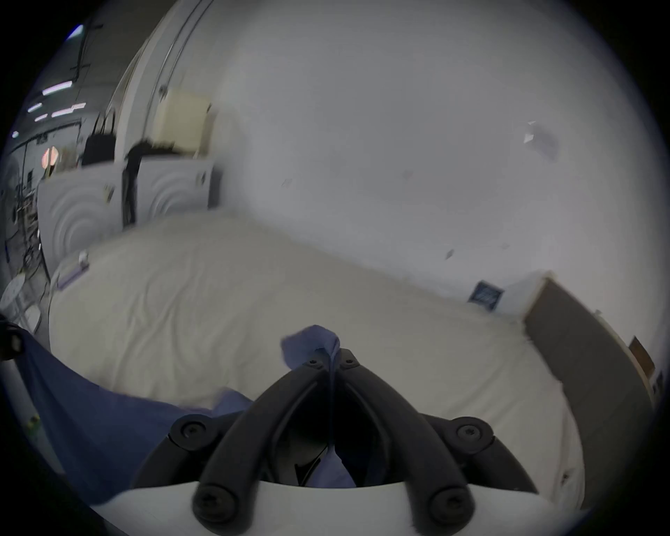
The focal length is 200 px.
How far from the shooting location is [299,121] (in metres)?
0.95

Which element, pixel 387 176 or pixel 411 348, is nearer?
pixel 411 348

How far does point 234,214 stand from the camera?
1.22m

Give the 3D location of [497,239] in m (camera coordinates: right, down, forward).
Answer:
(0.814, -0.146, 0.767)

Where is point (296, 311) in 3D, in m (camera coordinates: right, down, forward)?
(-0.107, 0.121, 0.537)

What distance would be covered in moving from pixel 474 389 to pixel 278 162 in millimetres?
1416

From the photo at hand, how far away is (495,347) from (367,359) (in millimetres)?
565

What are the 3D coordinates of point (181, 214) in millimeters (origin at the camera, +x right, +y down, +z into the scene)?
(-956, -334, 965)

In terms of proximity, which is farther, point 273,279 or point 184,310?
point 273,279

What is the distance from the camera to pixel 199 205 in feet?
3.77

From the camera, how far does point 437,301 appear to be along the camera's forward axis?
833mm

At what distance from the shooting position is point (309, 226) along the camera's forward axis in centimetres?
114.3

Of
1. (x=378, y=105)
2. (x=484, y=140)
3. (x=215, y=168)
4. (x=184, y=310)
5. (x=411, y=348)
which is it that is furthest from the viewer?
(x=215, y=168)

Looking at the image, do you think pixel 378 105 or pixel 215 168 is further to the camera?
pixel 215 168

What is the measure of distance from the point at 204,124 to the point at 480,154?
1.83 meters

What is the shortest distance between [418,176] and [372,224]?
0.34 meters

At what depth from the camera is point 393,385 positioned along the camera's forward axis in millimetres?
384

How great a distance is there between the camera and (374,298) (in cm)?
71.9

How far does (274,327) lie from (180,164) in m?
1.21

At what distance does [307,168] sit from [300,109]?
392 mm

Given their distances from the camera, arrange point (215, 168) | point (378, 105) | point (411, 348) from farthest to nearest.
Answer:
point (215, 168) → point (378, 105) → point (411, 348)

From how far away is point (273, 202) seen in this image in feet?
3.90

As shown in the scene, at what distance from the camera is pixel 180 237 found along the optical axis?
28.33 inches
